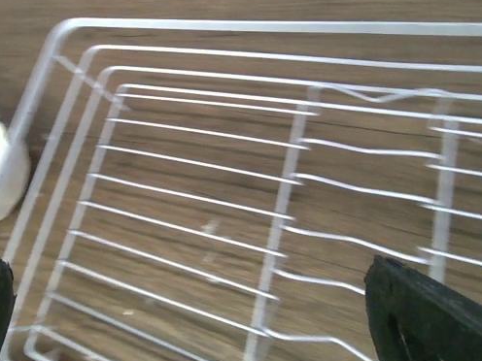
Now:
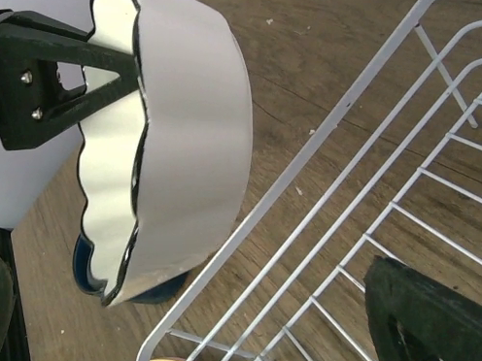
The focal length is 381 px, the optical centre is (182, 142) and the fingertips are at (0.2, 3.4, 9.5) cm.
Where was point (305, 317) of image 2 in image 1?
[64, 280]
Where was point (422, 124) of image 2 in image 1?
[90, 117]
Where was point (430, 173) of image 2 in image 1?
[112, 146]
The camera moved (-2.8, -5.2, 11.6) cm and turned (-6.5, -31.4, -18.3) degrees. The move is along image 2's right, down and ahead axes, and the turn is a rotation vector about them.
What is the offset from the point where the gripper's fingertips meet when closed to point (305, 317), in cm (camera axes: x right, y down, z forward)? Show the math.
Match in image 1: (64, 280)
Lens distortion: small
Without the rotation = (64, 280) rotated by (6.5, 31.4, 18.3) degrees = (247, 220)
Parallax in y = 220 - 317 = -97 px
Pixels from centre = 220 - 142 = 78 px
Depth = (focal length × move down - pixels from centre × move ahead) / parallax = (381 × (-5.2) - 78 × 11.6) / (-97) = (-1981.2 - 904.8) / (-97) = -2886 / (-97) = 29.8 cm
Right of the camera ≈ 9.7 cm
Down from the camera ≈ 13.8 cm
From the fingertips = (right, down, depth) - fingertips = (9.7, 13.8, 29.8) - (0.2, 3.4, 9.5) = (9.5, 10.4, 20.3) cm
Would closing now pinch that exact spot? no
